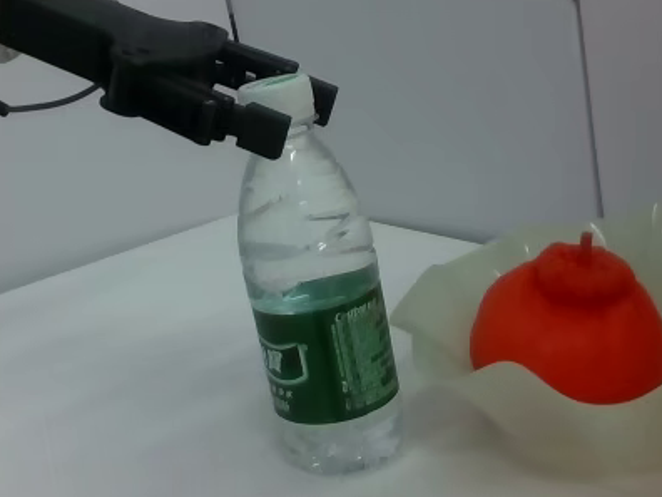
Is the separation between the surface at <144, 240> and the camera under 600 millimetres? Reply YES or NO. -> NO
What is the distance between the camera and the surface at <34, 149> in millimetres? -> Approximately 864 millimetres
What's nearer the camera in this picture, the surface at <117, 268> or the surface at <216, 106>? -> The surface at <216, 106>
Where along the depth axis is the surface at <534, 337>, counting from the camera in millimetres? -> Approximately 459 millimetres
